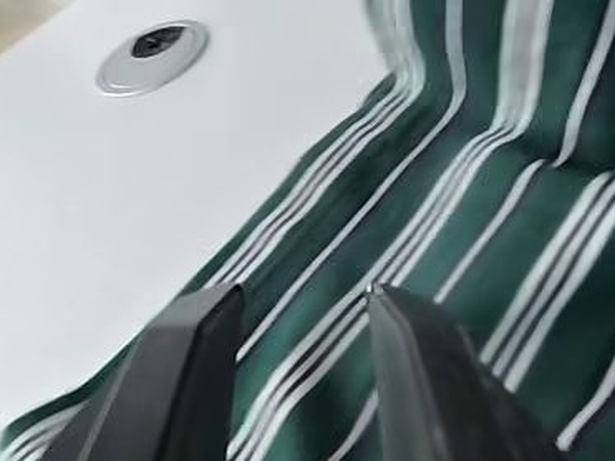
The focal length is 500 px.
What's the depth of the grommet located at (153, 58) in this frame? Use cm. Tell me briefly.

The grommet located at (153, 58) is at a depth of 25cm.

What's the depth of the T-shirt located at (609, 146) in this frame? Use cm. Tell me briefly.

The T-shirt located at (609, 146) is at a depth of 14cm.

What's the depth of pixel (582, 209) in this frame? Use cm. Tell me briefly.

Pixel (582, 209) is at a depth of 13cm.

